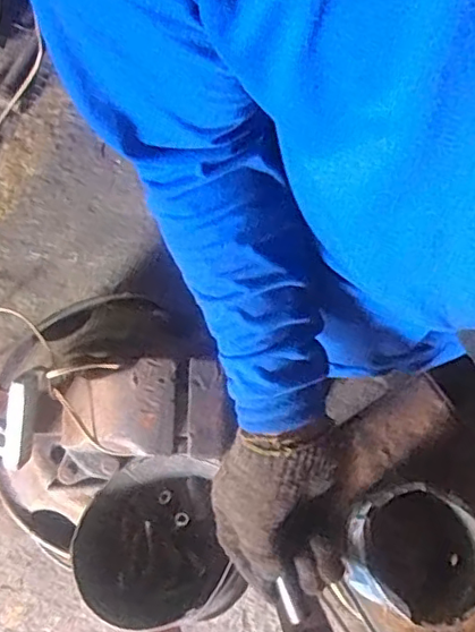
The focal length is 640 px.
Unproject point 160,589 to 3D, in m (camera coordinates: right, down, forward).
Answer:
(-0.119, 0.419, 0.976)

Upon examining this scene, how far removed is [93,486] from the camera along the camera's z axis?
1109 millimetres

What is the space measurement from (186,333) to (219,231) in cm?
80.3

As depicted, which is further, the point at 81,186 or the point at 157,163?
the point at 81,186

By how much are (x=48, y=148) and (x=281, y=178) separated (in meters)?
1.264

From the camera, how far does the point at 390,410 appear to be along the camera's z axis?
1.101 meters

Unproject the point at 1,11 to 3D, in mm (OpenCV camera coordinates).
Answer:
(-587, -759, 1557)

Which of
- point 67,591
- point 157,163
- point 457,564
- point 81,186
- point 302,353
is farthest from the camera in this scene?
point 81,186

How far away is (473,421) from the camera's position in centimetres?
121.8

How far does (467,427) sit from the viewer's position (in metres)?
1.215

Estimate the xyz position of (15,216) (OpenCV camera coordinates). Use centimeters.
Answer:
(-54.1, -24.2, 152.8)

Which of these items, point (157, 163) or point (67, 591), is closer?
point (157, 163)

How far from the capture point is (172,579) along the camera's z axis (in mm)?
988

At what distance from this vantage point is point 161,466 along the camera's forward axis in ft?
3.291

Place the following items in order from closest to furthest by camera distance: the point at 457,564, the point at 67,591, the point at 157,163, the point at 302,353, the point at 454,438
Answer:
the point at 157,163 → the point at 302,353 → the point at 457,564 → the point at 454,438 → the point at 67,591

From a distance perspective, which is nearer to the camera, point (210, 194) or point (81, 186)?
point (210, 194)

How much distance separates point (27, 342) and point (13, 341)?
0.732 ft

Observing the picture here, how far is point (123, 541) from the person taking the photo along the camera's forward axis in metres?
0.976

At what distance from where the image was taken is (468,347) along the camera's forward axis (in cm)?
55.0

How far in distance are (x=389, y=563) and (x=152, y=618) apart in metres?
0.385

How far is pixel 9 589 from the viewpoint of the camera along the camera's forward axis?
4.341 feet

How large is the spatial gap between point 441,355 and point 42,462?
0.778 meters

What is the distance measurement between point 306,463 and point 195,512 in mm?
583
